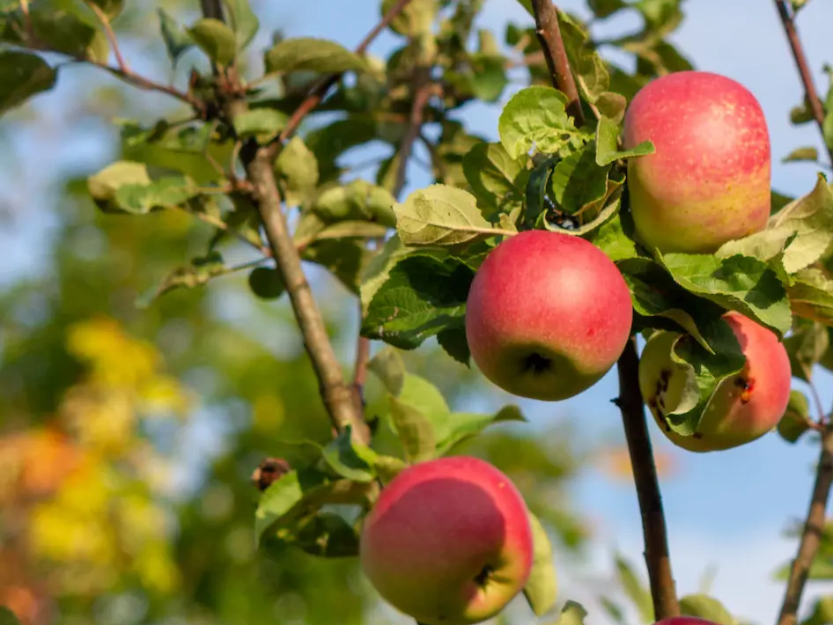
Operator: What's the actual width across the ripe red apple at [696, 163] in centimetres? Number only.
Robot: 7.2
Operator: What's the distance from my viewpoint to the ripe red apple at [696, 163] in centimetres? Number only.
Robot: 96.2
